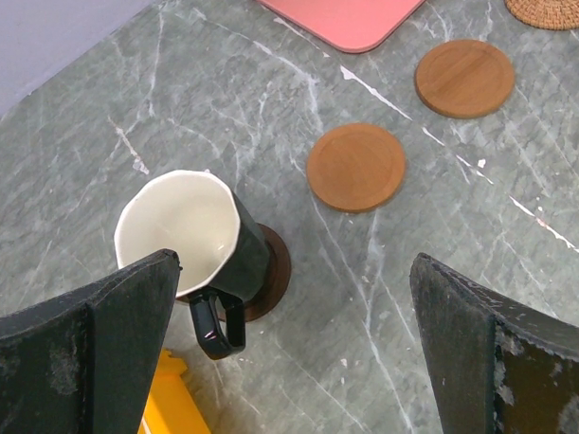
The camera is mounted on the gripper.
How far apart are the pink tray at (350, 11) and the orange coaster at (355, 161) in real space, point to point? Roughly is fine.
0.19 meters

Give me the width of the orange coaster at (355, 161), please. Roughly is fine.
0.09 meters

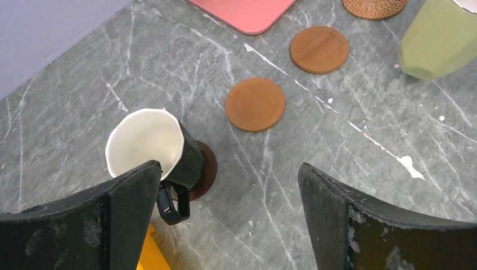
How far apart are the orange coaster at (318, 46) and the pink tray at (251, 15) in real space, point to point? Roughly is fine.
0.14 meters

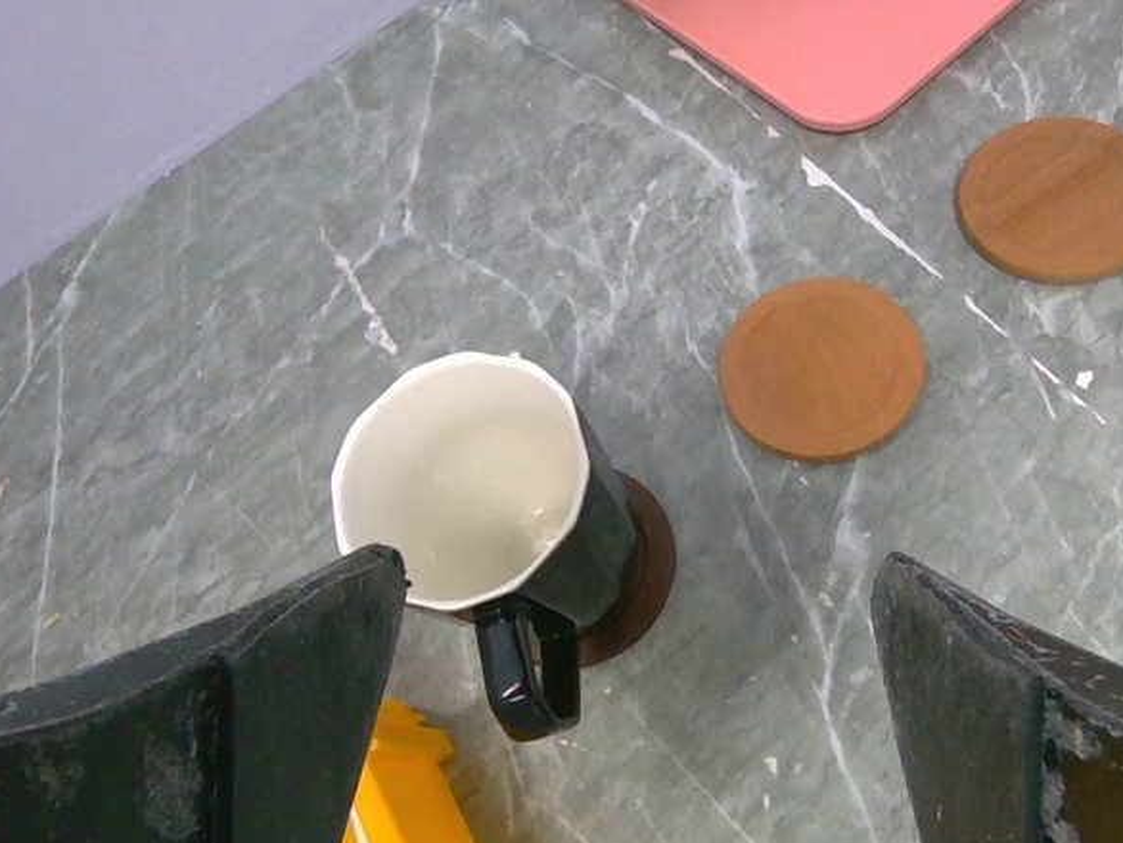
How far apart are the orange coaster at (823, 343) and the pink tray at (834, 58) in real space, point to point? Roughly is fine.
0.17 meters

